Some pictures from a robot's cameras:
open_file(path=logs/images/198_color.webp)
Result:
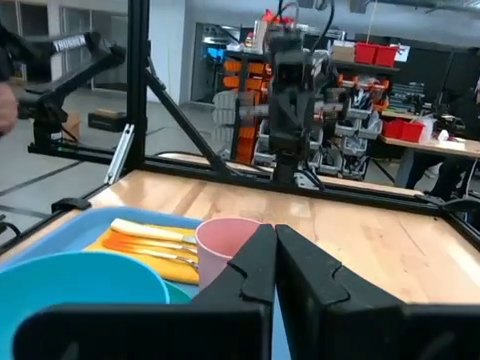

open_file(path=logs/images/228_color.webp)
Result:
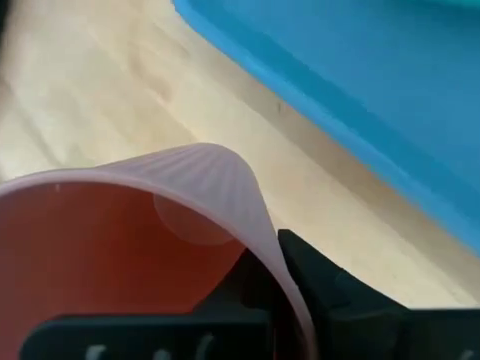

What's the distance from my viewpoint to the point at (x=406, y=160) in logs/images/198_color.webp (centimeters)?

about 241 centimeters

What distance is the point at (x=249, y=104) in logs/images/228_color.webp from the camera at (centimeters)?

about 20 centimeters

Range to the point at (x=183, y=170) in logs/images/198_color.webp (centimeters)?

about 76 centimeters

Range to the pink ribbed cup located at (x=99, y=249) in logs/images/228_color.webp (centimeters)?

about 13 centimeters

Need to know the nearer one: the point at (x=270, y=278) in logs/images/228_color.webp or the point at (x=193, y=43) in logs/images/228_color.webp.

the point at (x=270, y=278) in logs/images/228_color.webp

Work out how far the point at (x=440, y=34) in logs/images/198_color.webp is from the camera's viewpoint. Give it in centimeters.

about 396 centimeters

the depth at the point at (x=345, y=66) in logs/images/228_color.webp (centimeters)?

about 17 centimeters

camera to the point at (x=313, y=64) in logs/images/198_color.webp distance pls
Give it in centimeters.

about 52 centimeters

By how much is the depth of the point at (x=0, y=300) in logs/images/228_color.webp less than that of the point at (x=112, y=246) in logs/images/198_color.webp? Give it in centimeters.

34 centimeters

